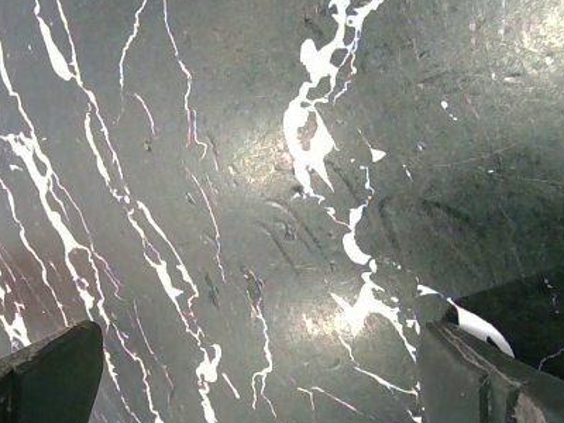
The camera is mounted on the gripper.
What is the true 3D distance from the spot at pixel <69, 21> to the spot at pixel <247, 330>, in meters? 0.133 m
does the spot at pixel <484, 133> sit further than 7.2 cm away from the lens yes
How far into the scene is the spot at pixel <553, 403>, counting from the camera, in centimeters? 7.8 cm
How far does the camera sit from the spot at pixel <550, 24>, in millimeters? 115 mm
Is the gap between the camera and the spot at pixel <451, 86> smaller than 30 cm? yes
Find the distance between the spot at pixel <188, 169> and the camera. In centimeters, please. 19.5 cm
